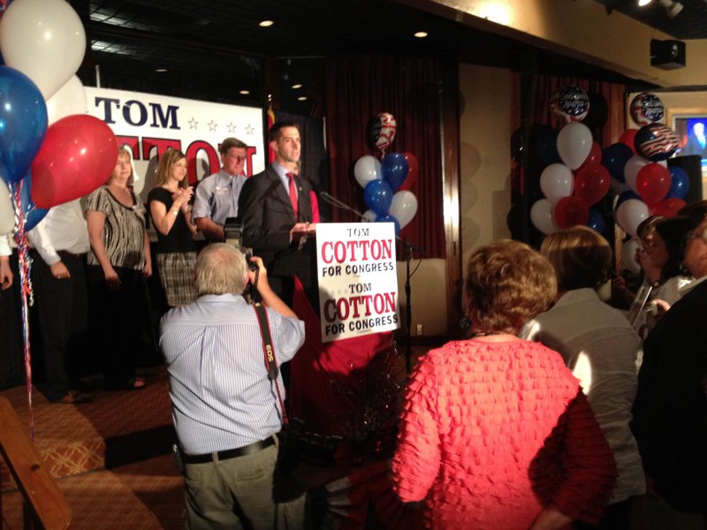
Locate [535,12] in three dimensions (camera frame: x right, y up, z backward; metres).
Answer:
(1.36, 1.88, -4.54)

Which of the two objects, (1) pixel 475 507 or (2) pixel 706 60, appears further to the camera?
(2) pixel 706 60

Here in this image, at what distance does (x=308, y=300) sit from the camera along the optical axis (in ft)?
9.26

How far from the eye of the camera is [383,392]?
288 centimetres

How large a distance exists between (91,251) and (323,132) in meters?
2.58

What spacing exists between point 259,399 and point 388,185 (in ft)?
11.2

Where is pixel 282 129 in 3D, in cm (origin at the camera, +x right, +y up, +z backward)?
(-37, 71, -321)

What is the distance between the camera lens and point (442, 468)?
1.21 metres

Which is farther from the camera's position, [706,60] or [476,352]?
[706,60]

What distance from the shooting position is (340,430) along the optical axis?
2.82 metres

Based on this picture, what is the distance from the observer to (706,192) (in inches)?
262

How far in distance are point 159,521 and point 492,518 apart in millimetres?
1734

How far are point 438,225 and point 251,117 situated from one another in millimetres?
1974

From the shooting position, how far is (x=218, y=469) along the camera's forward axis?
6.02ft

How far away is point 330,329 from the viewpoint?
2.79 metres

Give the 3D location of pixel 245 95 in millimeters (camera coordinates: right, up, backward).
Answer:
(-996, 1557, -5609)

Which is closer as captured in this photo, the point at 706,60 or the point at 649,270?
the point at 649,270

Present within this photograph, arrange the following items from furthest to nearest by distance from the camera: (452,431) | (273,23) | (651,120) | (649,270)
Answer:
(651,120), (273,23), (649,270), (452,431)

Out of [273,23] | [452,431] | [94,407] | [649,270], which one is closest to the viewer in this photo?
[452,431]

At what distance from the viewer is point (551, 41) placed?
15.4 ft

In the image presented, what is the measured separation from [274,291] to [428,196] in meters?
3.19

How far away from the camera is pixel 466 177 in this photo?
228 inches

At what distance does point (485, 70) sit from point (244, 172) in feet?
8.15
